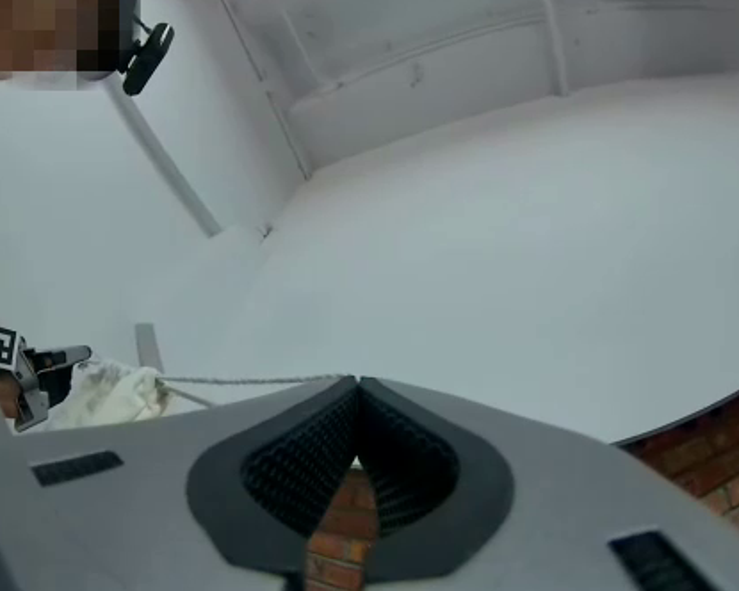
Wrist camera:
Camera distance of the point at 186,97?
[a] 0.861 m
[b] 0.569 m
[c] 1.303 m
a
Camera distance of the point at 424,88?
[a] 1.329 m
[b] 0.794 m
a
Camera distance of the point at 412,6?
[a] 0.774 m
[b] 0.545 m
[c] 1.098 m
c
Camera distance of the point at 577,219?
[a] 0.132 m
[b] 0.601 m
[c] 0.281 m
b
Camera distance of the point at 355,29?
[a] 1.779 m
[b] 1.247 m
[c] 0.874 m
b
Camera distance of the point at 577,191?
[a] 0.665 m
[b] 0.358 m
a
